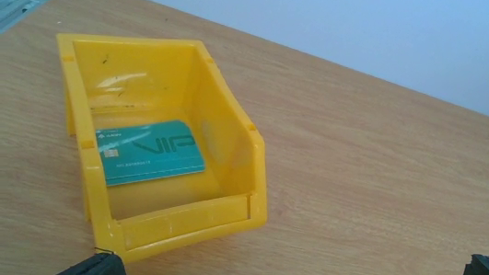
1. Give your best guess for how wide the yellow bin is. (in inches) No need to be exact. Reply in plain English.
Best guess: 5 inches.
2. If I drew a straight line from the yellow bin near (123, 82) to the teal card near (157, 151), how long would it be? (in inches) No need to be exact. Reply in plain English.
It's about 3 inches.
